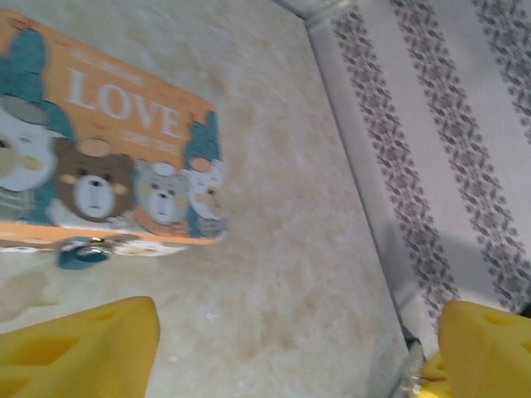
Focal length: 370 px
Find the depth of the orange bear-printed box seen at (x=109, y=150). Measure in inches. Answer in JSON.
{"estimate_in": 9.4}

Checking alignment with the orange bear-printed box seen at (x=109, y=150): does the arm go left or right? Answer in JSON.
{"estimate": "left"}

